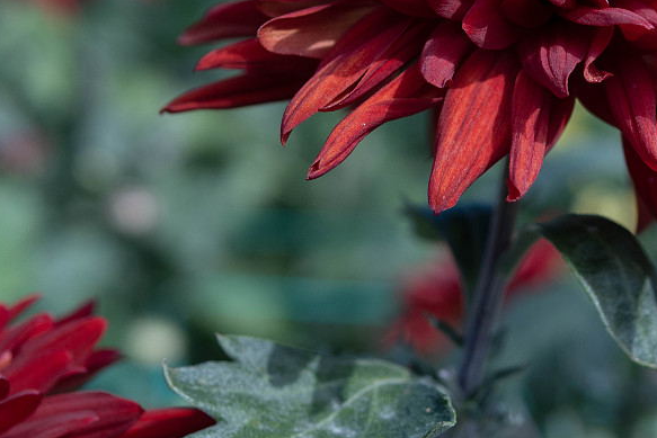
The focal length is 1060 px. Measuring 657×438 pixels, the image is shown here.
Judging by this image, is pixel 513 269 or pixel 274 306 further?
pixel 274 306

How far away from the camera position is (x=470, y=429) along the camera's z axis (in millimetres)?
574

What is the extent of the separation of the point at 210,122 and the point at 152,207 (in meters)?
0.35

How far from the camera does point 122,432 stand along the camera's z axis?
0.55m

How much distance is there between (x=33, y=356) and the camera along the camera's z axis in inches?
22.1

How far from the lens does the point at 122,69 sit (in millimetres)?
2080

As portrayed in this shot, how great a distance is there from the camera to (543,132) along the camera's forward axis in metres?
0.47

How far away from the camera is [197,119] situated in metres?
2.01

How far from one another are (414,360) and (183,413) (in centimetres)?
13

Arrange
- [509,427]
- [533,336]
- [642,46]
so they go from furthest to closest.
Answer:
[533,336] > [509,427] > [642,46]

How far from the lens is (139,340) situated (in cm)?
147

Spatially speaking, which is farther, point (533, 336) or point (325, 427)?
point (533, 336)

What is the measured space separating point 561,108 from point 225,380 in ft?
0.68

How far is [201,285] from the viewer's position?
1.80 m

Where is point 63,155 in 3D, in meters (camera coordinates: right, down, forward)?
(-0.42, -0.10, 1.76)

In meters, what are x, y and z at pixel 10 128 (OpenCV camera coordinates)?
(-0.50, -0.15, 1.76)

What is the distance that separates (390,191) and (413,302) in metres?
0.91

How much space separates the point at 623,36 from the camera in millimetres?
478

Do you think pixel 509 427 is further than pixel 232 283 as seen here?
No

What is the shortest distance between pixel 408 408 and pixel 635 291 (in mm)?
124

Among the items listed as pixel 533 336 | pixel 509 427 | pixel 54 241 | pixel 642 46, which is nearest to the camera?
pixel 642 46

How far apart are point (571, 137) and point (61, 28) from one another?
0.94 meters

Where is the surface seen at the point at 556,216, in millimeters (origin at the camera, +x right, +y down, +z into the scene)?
(119, -1, 549)
